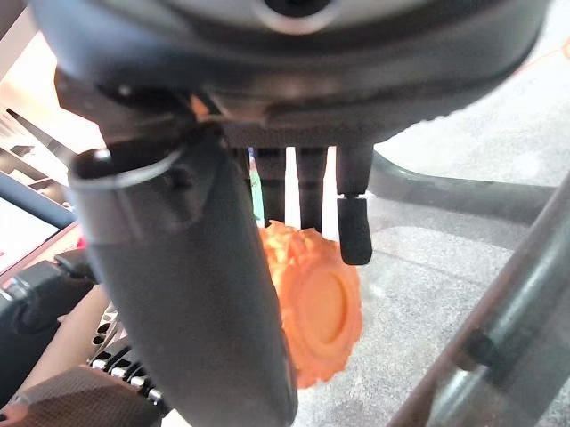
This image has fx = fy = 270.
**What is the distance between the camera and the spot at pixel (509, 216) in inches? Number only.**
20.0

**i need the depth for the spot at pixel (464, 151)
(in inches) Number only.**
25.4

**From the camera, how far is the spot at pixel (166, 413) in inches? Number only.**
7.8

**Need depth of the spot at pixel (306, 322) from the camera. (in inches) Number only.**
4.6

**depth of the spot at pixel (401, 26)
(in inches) Number only.**
1.6

